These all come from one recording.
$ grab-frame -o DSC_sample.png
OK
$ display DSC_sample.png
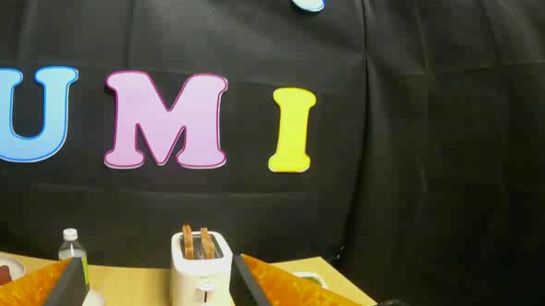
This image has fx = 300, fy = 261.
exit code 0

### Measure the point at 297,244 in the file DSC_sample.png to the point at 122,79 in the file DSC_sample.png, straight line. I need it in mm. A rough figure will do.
About 814 millimetres.

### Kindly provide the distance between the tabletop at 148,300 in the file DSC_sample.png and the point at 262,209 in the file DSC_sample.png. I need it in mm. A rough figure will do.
About 464 millimetres.

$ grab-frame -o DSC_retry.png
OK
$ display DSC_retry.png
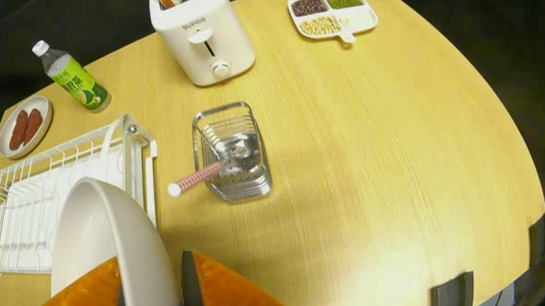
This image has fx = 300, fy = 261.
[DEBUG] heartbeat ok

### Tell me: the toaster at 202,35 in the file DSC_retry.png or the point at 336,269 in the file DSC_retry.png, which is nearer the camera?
The point at 336,269 in the file DSC_retry.png.

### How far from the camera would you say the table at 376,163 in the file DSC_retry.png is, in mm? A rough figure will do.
About 378 millimetres.

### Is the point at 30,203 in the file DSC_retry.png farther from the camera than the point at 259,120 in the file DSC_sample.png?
No.

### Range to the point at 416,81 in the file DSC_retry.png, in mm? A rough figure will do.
About 419 millimetres.

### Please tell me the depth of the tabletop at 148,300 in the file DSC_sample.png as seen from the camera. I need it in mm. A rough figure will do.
About 552 millimetres.

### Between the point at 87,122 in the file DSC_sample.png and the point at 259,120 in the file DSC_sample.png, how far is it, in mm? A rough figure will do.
About 492 millimetres.

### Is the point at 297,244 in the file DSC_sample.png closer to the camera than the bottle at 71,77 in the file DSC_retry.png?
No.

